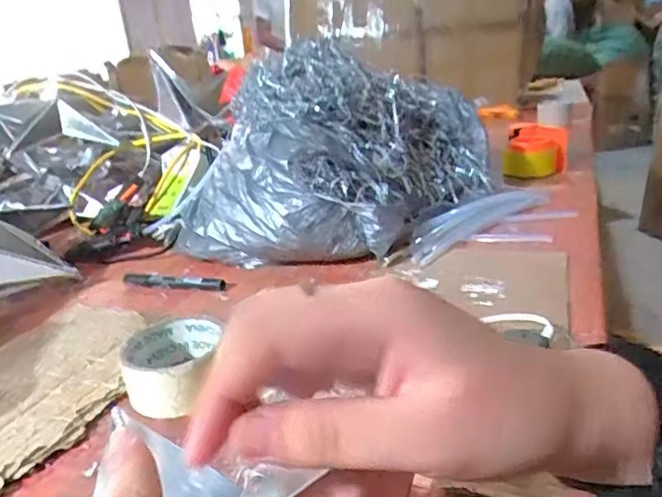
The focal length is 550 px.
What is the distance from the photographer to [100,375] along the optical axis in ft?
1.55

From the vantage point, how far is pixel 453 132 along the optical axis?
2.706 feet

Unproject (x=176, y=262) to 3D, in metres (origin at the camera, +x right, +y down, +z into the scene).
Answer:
(-0.204, 0.019, 0.725)

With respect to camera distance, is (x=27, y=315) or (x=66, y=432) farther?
(x=27, y=315)

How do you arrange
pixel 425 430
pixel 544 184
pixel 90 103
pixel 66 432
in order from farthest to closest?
pixel 90 103
pixel 544 184
pixel 66 432
pixel 425 430

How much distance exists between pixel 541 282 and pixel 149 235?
1.792 ft

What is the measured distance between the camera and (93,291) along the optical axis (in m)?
0.68

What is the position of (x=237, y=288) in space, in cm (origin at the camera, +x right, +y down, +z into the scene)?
(-11.1, 4.7, 65.4)

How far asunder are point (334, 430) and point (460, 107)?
76.2cm

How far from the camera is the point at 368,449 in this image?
0.539 feet

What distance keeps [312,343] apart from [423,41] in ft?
6.35

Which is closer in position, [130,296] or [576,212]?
[130,296]

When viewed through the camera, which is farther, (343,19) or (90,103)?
(343,19)

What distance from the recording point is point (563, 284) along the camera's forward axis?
0.65 m

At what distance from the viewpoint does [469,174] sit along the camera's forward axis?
817 mm

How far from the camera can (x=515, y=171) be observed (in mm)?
951

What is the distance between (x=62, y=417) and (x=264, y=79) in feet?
1.57

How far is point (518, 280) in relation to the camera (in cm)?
65.6

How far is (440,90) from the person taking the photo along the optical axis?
0.87 m

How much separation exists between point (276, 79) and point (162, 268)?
0.944ft

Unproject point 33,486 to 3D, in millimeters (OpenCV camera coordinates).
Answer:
(-196, 157, 362)

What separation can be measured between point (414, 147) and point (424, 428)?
2.180 ft

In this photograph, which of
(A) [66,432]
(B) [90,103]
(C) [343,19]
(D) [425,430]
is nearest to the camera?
(D) [425,430]
